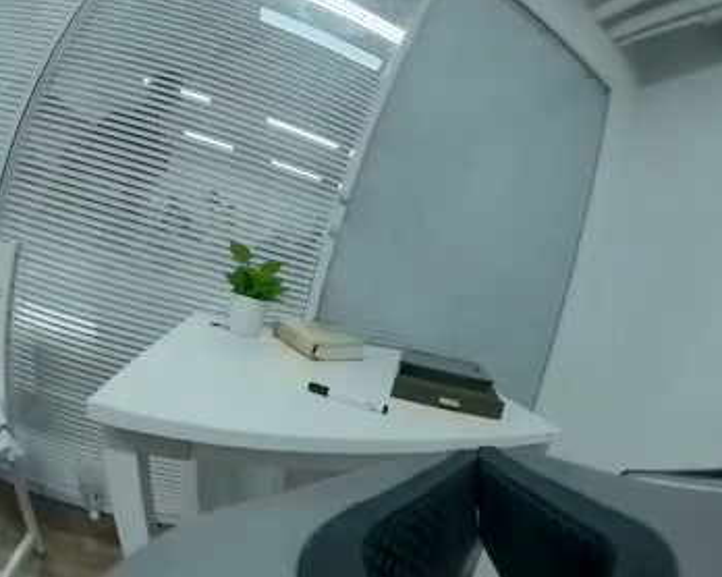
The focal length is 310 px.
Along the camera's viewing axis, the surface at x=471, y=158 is 42.0 inches out.
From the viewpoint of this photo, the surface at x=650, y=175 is 41.5 inches away.
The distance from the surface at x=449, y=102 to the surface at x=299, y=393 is 41.6 inches.
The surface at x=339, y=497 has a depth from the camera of 3.0 inches.
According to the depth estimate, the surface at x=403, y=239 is 40.9 inches from the camera.
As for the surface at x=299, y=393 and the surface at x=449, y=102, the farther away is the surface at x=449, y=102.
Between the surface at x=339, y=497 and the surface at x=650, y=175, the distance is 71.3 inches.
